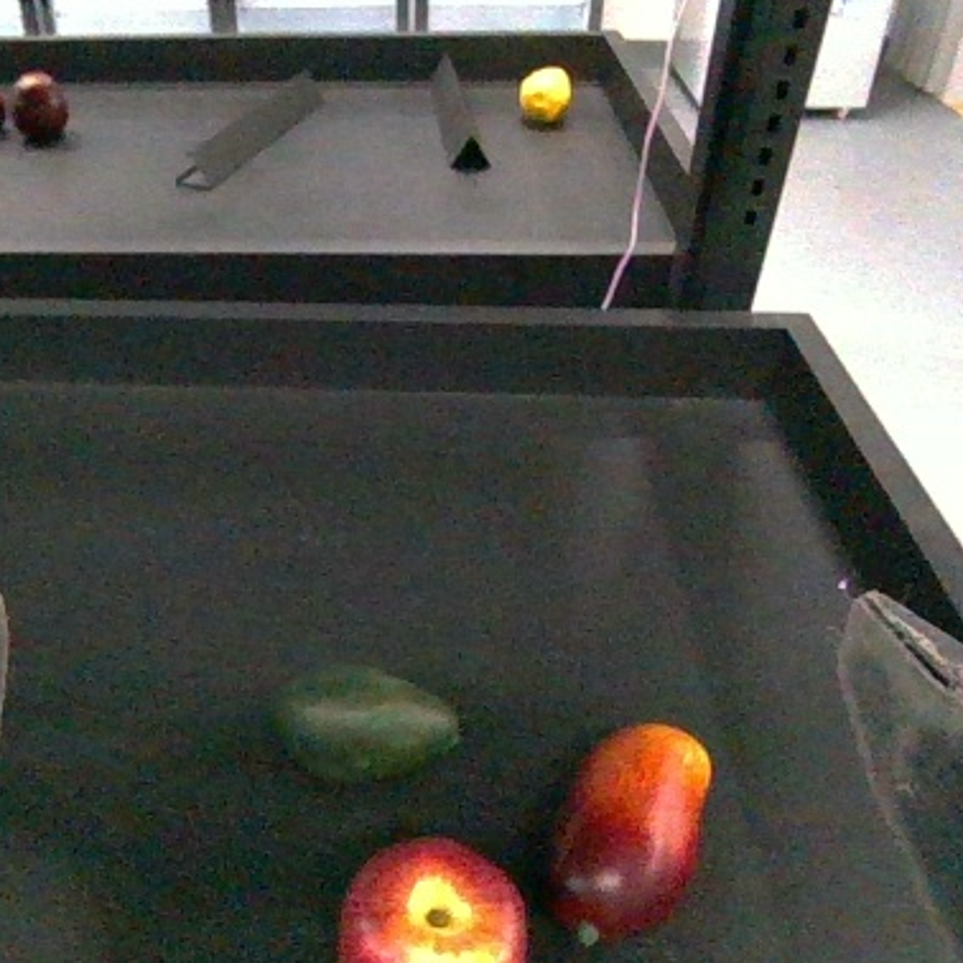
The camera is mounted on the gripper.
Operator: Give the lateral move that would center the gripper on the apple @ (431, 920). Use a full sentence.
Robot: To be in line with the apple @ (431, 920), the fingertips should slide 3.0 cm to the right.
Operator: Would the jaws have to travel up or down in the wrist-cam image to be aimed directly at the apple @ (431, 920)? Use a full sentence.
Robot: As shown by the wrist cam, the gripper reaches the apple @ (431, 920) in aim by moving down.
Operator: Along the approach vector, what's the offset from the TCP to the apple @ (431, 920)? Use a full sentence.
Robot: Projected onto the approach axis, the distance from the fingertips to the apple @ (431, 920) comes to 17.8 cm.
